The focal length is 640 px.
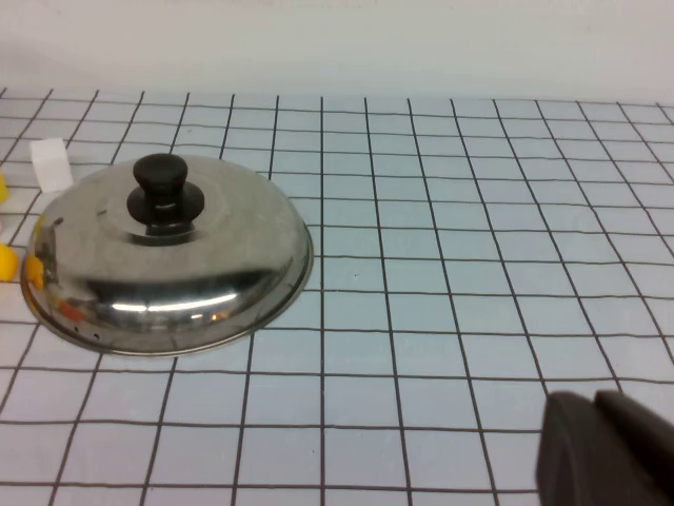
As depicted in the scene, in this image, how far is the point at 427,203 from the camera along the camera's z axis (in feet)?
1.880

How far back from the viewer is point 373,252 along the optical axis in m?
0.517

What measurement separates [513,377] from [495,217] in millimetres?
181

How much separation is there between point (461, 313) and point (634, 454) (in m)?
0.380

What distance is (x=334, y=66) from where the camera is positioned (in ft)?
2.321

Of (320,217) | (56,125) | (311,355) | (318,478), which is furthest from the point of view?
(56,125)

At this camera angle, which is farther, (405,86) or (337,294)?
(405,86)

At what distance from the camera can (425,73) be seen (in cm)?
71.8

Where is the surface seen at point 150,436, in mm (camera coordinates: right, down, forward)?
(-108, 99, 375)

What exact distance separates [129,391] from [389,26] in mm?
473

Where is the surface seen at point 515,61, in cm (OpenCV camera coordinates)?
(20.0, -22.7, 71.2)

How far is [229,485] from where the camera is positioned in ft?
1.164

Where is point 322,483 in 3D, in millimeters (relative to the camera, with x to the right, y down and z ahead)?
(-7, 121, 359)

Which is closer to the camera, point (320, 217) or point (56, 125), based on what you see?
point (320, 217)

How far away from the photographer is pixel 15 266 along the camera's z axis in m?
0.469

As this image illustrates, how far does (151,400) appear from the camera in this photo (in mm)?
394

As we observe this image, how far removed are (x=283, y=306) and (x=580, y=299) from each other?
22.6 centimetres

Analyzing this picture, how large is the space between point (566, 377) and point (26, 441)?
1.105 feet

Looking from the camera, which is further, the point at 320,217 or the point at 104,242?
the point at 320,217

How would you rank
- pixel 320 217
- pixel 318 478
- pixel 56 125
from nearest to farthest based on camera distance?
1. pixel 318 478
2. pixel 320 217
3. pixel 56 125

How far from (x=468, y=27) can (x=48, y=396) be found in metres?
0.545

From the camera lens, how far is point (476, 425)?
39.6 cm

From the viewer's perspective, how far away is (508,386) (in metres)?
0.421
